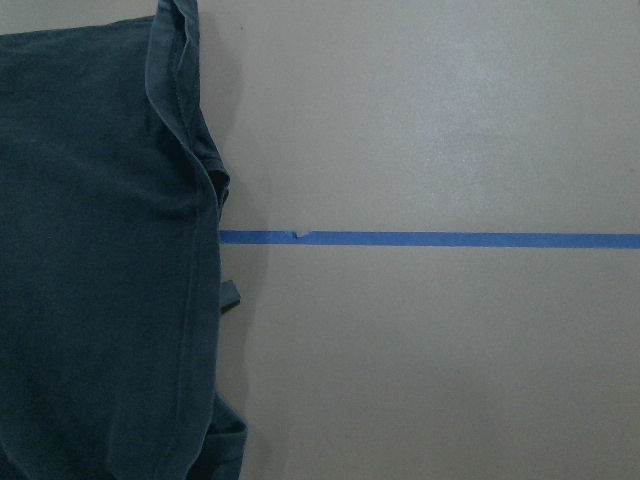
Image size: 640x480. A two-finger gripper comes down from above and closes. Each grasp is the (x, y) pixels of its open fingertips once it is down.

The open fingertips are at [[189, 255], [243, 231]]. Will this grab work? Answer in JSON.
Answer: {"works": false, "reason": "slips"}

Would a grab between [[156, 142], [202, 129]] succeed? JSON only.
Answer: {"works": true}

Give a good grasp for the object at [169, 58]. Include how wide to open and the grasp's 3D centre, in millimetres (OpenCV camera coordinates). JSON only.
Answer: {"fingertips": [[153, 138], [199, 124]], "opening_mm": 36, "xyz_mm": [-107, -80, 343]}

